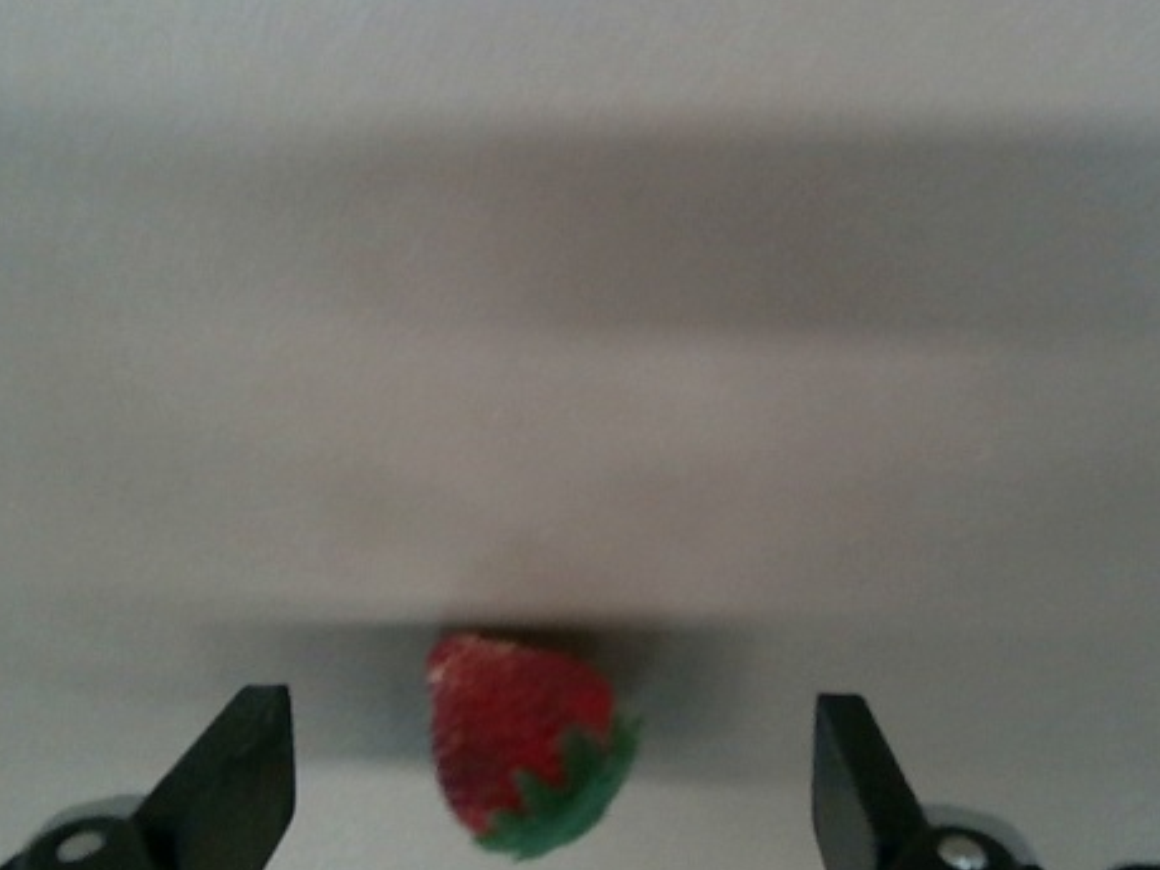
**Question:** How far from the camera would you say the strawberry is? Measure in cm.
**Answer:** 14.8 centimeters

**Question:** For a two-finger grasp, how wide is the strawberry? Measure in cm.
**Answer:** 3.1 centimeters

